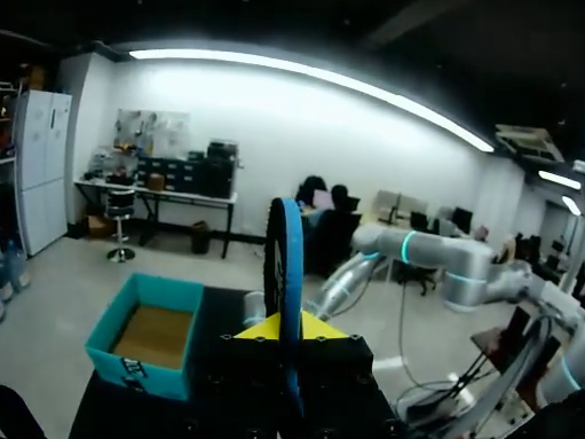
Input: Based on this photo, what's the distance between the spot at pixel <309, 240> and the spot at pixel <294, 111>? Report lengths in m. Roughly is fine. Digits only.
Output: 1.8
Input: the spot at pixel <457, 96> or the spot at pixel <157, 266> nearer to camera
Output: spot at pixel <157, 266>
Input: Report the depth value at the spot at pixel <214, 36>. Report lengths in m. Roughly is fine. Digits only.
Output: 2.3
